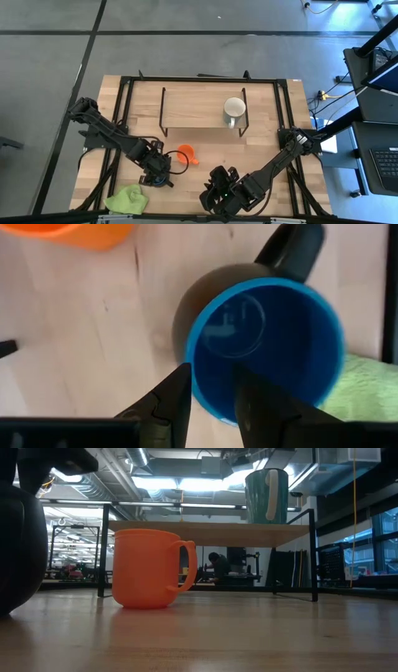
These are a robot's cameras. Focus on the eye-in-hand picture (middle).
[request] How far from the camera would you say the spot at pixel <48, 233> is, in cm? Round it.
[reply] 12 centimeters
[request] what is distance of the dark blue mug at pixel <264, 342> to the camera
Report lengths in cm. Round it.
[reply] 20 centimeters
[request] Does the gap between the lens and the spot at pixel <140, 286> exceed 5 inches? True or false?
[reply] true
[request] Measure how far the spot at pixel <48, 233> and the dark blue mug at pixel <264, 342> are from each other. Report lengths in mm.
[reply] 167 millimeters
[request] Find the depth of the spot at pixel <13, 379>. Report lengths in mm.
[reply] 229 millimeters
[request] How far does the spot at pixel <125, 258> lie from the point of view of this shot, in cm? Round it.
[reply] 21 centimeters
